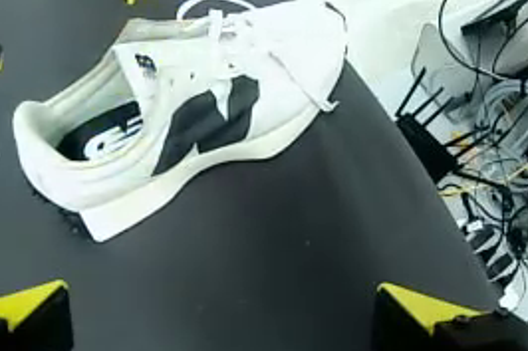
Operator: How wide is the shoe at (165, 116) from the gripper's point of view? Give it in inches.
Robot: about 5.0 in
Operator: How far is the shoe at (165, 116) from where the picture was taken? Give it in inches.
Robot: about 10.7 in
